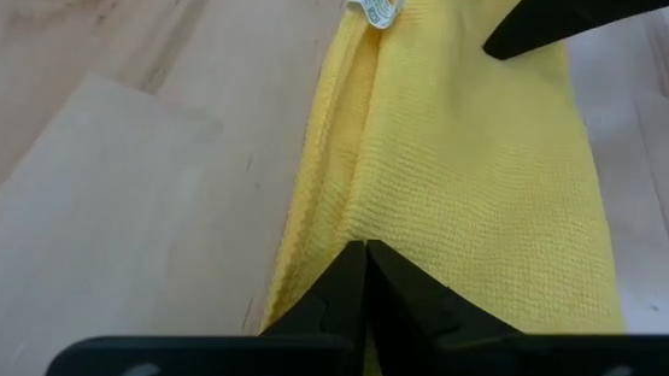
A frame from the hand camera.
Compute the depth of the point at (13,23) in camera coordinates. Measure in metres. 0.104 metres.
So how far is the point at (444,81) from the point at (128,30) (metres)? 0.104 metres.
the point at (357,21) further than 0.3 metres from cam No.
i need the depth for the point at (526,95)
Measure in metres. 0.152 metres.
Between the point at (444,81) and the point at (11,90), which is nearer the lens? The point at (11,90).
